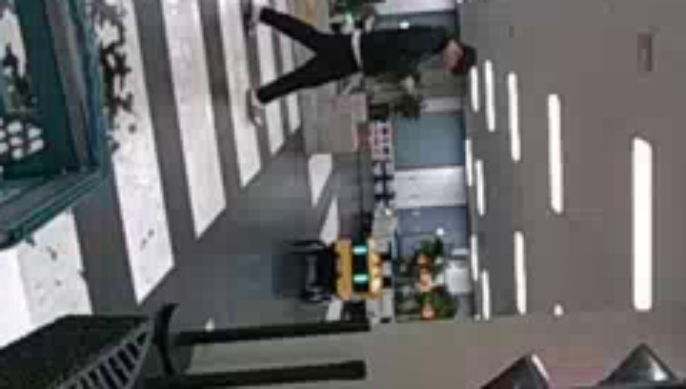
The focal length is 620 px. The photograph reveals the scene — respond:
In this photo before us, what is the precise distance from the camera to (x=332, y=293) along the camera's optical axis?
19.861ft

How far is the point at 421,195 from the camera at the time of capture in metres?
11.876

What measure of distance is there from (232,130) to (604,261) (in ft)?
10.536

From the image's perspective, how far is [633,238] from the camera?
14.337 ft

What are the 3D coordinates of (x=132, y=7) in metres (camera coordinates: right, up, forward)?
(-0.887, 0.798, 2.627)

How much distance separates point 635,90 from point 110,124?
3.345 metres

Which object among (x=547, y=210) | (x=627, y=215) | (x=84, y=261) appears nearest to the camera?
(x=84, y=261)

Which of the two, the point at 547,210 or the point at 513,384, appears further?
the point at 547,210

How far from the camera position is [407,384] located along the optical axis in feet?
8.871

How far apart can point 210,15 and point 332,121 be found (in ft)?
10.731

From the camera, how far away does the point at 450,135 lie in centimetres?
1163.4

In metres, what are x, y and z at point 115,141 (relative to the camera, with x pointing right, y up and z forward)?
(-0.867, 0.209, 2.435)

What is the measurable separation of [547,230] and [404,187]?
197.20 inches

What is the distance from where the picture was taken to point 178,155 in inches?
120.70

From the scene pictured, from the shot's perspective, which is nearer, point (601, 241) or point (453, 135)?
point (601, 241)

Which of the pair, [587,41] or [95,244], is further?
[587,41]

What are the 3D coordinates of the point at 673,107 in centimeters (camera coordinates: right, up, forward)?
(194.2, 51.0, 347.8)

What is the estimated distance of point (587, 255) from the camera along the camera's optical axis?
554.8cm

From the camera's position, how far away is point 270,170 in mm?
4947

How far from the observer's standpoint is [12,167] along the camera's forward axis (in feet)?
1.511

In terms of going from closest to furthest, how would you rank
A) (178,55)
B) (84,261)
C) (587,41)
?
(84,261) → (178,55) → (587,41)

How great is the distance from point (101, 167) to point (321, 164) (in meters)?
7.312

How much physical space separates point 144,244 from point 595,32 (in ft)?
12.511
